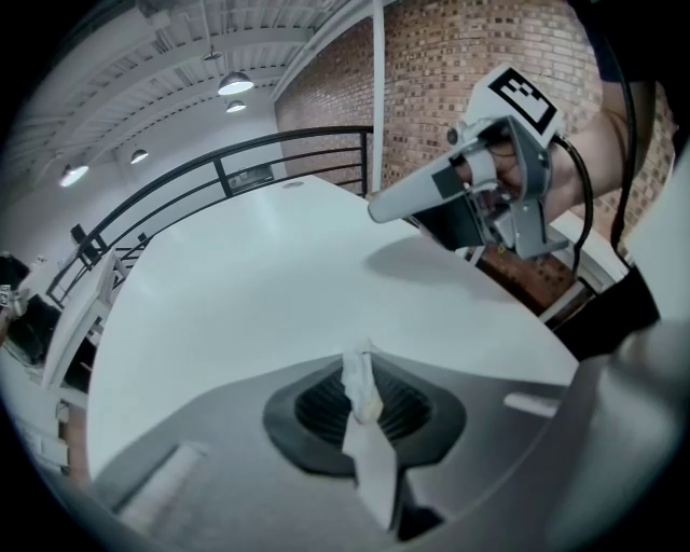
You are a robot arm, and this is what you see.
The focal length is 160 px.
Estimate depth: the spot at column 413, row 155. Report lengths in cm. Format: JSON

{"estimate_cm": 126.0}

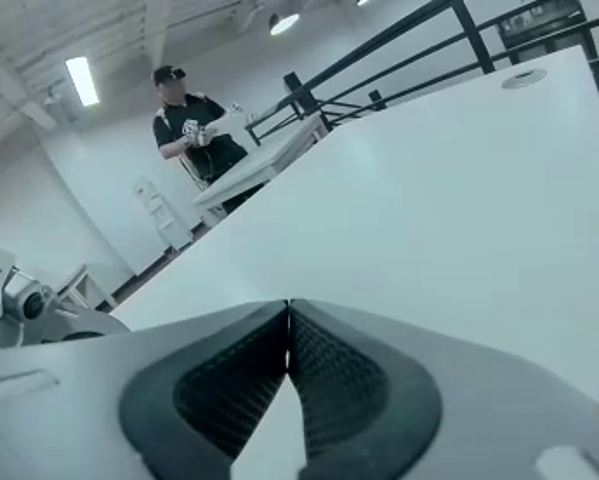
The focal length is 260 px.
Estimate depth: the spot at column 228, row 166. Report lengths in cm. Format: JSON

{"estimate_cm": 166.3}

